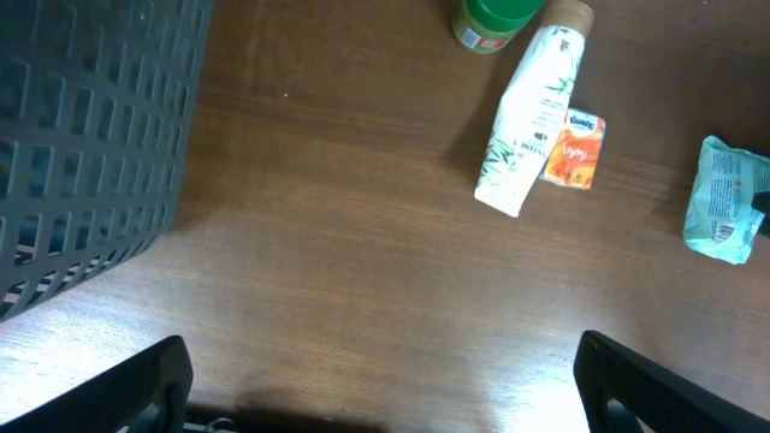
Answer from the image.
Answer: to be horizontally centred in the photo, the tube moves left.
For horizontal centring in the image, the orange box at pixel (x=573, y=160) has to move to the left.
